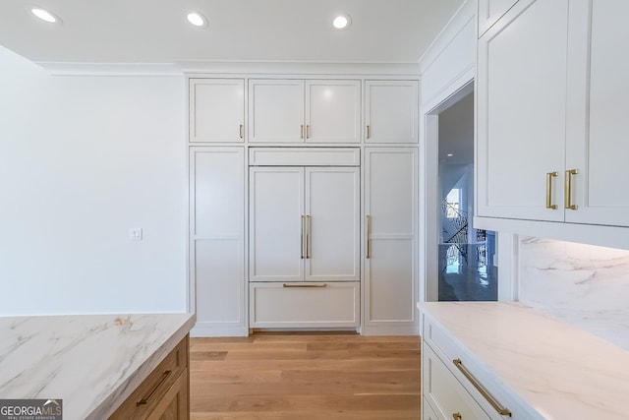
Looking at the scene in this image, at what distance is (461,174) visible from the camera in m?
8.58

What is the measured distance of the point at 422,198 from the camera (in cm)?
269

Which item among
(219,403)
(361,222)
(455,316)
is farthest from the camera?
(361,222)

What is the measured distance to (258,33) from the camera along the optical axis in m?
2.23

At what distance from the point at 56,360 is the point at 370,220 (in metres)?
2.35

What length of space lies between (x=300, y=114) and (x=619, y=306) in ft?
8.18

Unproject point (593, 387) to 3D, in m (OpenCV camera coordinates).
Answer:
(0.81, 0.51, 0.78)

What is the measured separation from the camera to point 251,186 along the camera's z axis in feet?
8.84

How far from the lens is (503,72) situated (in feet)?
3.79

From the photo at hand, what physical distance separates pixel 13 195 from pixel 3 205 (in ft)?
0.46

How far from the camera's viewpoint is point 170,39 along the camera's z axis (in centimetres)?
232

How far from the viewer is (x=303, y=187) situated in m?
2.70

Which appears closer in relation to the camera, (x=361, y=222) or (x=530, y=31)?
(x=530, y=31)

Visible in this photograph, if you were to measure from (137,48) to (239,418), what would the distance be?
3.10 metres

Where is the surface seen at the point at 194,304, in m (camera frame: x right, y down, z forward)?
(-1.20, 0.94, 2.70)

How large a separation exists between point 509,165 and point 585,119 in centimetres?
32

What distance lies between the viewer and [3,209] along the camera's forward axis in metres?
2.74

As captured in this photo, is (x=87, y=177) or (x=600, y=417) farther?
(x=87, y=177)

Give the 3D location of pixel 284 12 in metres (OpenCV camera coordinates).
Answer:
(-0.22, -1.44, 1.98)

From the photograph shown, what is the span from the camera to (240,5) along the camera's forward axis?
192cm

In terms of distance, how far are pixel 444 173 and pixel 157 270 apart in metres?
8.20

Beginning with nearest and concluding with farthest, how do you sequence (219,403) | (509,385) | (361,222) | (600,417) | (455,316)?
(600,417)
(509,385)
(455,316)
(219,403)
(361,222)

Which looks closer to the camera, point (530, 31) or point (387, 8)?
point (530, 31)
